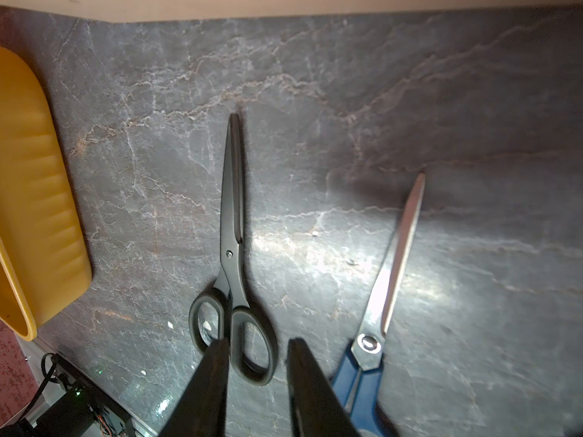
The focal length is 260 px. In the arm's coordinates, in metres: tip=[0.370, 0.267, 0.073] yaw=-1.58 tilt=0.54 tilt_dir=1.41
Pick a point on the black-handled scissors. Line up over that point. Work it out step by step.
Black-handled scissors: pixel (223, 295)
Spot straight below the gripper: (310, 269)
Gap right in the image ≈ -0.055 m
Gap up in the image ≈ -0.035 m
Image right, in the arm's axes = (cos(yaw), sin(yaw)) = (cos(-1.58), sin(-1.58)) = (-0.009, -1.000)
Image up, in the arm's axes = (-sin(yaw), cos(yaw)) = (1.000, -0.009)
Move = gap right * image right + gap up * image up = -0.055 * (-0.009, -1.000) + (-0.035) * (1.000, -0.009) = (-0.035, 0.055) m
Target = tip + move = (0.370, 0.267) + (-0.035, 0.055) = (0.335, 0.322) m
Distance to move = sqrt((-0.035)^2 + 0.055^2) = 0.065 m
Lined up before moving (within 0.02 m)? 0.065 >= 0.02, so no
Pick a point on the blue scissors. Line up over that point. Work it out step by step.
Blue scissors: pixel (360, 368)
Spot straight below the gripper: (310, 269)
Gap right in the image ≈ 0.033 m
Gap up in the image ≈ -0.046 m
Image right, in the arm's axes = (cos(yaw), sin(yaw)) = (cos(-1.58), sin(-1.58)) = (-0.009, -1.000)
Image up, in the arm's axes = (-sin(yaw), cos(yaw)) = (1.000, -0.009)
Move = gap right * image right + gap up * image up = 0.033 * (-0.009, -1.000) + (-0.046) * (1.000, -0.009) = (-0.046, -0.033) m
Target = tip + move = (0.370, 0.267) + (-0.046, -0.033) = (0.324, 0.234) m
Distance to move = sqrt((-0.046)^2 + (-0.033)^2) = 0.057 m
Lined up before moving (within 0.02 m)? 0.057 >= 0.02, so no
